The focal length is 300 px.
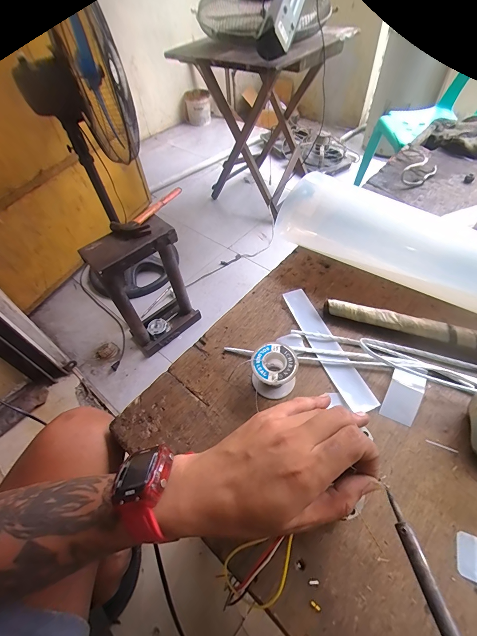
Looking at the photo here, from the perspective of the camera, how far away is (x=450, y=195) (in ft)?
1.801

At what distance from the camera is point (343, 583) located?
0.244m

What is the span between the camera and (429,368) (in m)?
0.341

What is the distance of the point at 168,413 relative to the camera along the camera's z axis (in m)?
0.342

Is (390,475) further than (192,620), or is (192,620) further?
(192,620)

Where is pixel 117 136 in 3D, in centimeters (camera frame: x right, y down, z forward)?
(-38.4, -57.5, 94.5)

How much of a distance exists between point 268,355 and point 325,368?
0.078m

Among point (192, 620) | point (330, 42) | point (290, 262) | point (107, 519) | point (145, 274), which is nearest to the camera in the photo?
point (107, 519)

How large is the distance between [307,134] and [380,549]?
7.160 feet

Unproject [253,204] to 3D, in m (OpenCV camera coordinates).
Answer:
(0.082, -0.609, 1.596)

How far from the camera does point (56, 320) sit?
1335 mm

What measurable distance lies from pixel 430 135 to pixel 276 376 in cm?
77.1

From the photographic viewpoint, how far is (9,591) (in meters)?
0.234

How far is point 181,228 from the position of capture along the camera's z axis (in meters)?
1.636

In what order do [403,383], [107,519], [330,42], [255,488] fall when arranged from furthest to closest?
[330,42] → [403,383] → [107,519] → [255,488]

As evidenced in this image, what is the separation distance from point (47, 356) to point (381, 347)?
0.965 metres

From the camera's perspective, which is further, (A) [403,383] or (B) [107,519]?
(A) [403,383]

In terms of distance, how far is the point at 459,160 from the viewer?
0.621 metres

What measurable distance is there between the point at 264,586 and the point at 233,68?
9.742 ft

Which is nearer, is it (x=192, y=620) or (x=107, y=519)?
(x=107, y=519)

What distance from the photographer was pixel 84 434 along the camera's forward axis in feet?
1.097

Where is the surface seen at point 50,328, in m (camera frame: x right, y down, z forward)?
(-0.833, 0.048, 1.327)

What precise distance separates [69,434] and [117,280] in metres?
0.610
